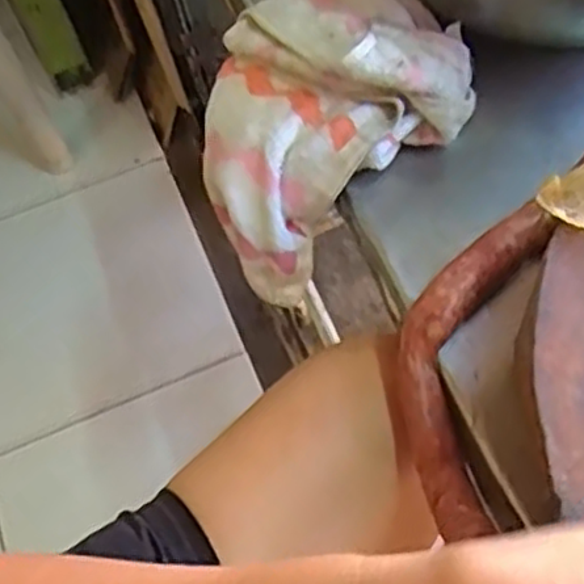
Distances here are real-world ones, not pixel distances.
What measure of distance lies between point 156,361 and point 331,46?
0.77 m

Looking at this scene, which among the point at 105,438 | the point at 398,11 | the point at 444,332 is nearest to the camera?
the point at 444,332

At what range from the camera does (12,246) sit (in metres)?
1.35

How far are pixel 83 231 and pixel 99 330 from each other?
176 mm

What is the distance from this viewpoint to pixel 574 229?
0.40 meters

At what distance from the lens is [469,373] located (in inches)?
18.59

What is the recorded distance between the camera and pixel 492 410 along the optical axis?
465 millimetres

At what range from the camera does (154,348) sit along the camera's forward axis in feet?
3.97

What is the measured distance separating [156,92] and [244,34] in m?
0.81

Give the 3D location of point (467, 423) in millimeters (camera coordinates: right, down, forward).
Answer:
(98, 73, 466)

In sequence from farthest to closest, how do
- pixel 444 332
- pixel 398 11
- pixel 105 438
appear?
pixel 105 438 > pixel 398 11 > pixel 444 332

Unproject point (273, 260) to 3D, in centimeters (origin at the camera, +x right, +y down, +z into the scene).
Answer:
(-1.2, -2.1, 55.4)

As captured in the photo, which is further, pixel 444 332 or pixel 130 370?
pixel 130 370

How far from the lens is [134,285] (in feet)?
4.12

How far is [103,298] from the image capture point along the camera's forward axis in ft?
4.16

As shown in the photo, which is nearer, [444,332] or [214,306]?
[444,332]

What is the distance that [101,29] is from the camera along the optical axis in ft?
4.37

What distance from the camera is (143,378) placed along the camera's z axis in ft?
3.94

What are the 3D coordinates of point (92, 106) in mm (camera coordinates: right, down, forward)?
(-326, -303, 1393)

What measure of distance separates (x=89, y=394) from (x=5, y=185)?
0.40 m

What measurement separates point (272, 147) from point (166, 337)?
2.364 feet

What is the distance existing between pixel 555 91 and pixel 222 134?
0.791 feet

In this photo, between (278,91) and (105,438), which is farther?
(105,438)
